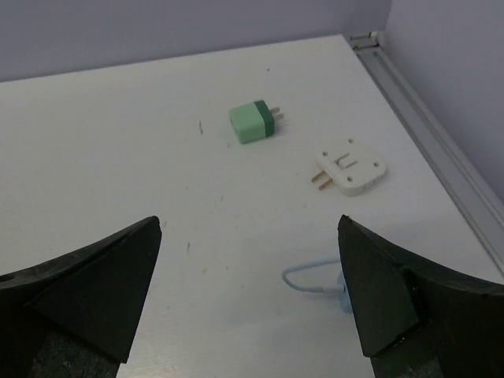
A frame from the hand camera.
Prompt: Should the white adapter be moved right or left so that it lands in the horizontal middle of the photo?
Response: left

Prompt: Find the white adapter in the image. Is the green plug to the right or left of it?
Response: left

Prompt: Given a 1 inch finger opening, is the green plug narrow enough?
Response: no

